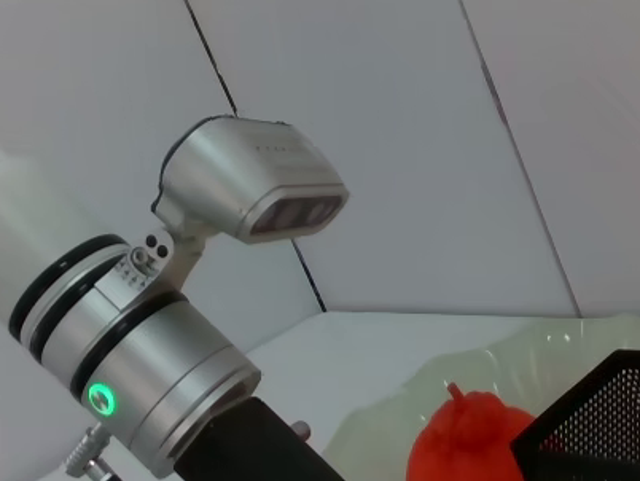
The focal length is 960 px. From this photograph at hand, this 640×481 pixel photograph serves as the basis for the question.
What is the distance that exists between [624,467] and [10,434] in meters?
0.770

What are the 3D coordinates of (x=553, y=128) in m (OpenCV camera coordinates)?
(0.168, -0.081, 0.688)

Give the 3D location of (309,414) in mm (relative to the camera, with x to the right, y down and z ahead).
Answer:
(-9, 145, 802)

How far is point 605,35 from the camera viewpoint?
2.022 ft

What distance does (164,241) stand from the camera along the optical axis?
15.31 inches

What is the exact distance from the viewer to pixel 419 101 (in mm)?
796

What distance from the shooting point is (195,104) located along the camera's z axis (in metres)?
1.036

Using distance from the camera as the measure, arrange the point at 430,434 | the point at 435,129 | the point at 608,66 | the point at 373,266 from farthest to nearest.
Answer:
the point at 373,266, the point at 435,129, the point at 608,66, the point at 430,434

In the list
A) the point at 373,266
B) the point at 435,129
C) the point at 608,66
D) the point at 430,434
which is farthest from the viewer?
the point at 373,266

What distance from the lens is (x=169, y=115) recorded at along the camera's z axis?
1024 mm

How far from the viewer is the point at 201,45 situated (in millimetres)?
1038

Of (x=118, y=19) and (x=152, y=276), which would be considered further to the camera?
(x=118, y=19)

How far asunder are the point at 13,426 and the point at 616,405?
0.723 metres

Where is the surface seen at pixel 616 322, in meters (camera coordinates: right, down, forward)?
(0.184, 0.051, 0.590)

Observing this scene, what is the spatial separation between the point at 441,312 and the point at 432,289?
0.026 metres

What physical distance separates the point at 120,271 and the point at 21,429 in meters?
0.639

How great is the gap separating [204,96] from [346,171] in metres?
0.204

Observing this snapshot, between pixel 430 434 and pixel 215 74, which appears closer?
pixel 430 434

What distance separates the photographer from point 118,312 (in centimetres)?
38.1

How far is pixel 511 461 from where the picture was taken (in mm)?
477

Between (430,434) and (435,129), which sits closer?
(430,434)

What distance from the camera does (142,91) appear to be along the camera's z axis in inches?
39.76

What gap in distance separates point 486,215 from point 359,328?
0.777ft
